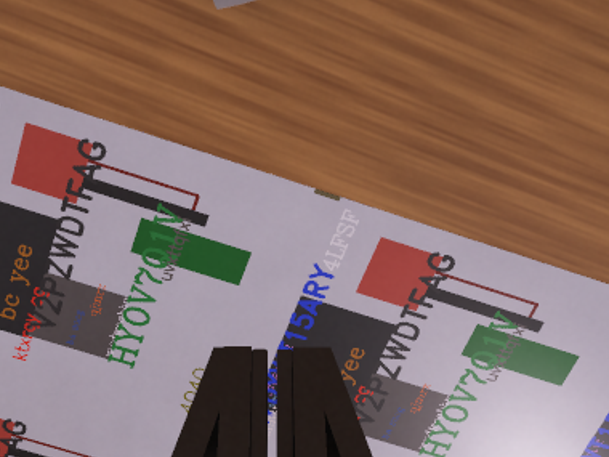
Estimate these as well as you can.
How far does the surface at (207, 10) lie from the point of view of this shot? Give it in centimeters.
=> Maybe 25.0 centimeters.
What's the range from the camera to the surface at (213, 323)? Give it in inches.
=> Its depth is about 11.6 inches.
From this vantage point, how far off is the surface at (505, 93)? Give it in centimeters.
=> About 26.1 centimeters.
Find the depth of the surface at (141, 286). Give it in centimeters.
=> 28.9 centimeters or so.
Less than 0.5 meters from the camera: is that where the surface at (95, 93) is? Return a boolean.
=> True
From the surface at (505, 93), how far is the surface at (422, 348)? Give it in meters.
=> They're about 0.085 meters apart.
